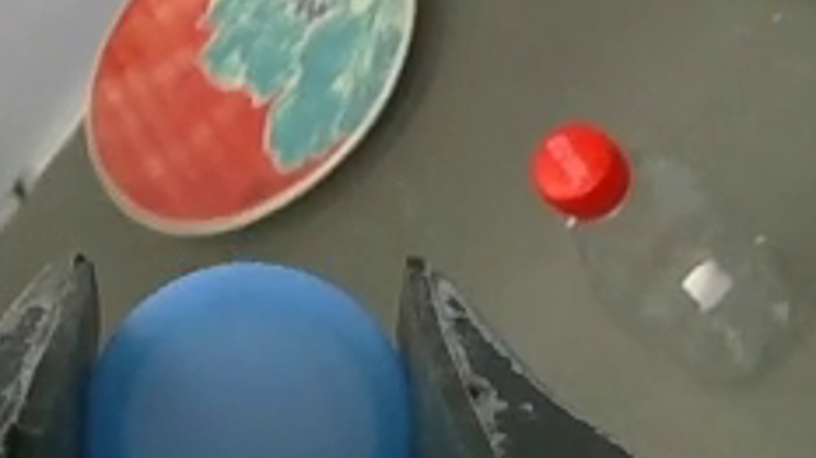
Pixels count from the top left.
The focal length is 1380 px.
If the bottle located at (691, 281) were pushed to the left in the image, would it end up nearer the photo's centre?
Answer: Yes.
After mirroring the image left-to-right, would the red cap located at (583, 169) sit to the left or right of the blue cap located at (246, 393)?
Answer: Left.
Suppose the red cap located at (583, 169) gets towed away from the blue cap located at (246, 393). Which side of the red cap located at (583, 169) is at the back, left or right?
Answer: Left.
Suppose a depth sensor read the blue cap located at (246, 393) as exactly as far away as the red cap located at (583, 169), and the reading for the red cap located at (583, 169) was accurate. Was the reading for the blue cap located at (246, 393) too low or too high?
Answer: Too high.
